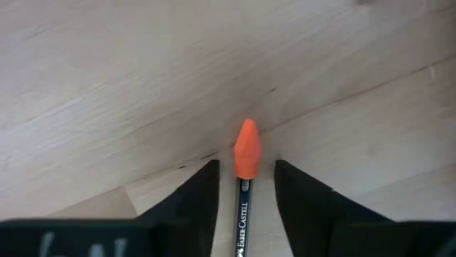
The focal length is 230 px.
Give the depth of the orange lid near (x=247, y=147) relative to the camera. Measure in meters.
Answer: ~0.104 m
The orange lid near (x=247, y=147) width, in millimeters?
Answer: ~12 mm
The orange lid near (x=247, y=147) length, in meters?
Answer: ~0.027 m
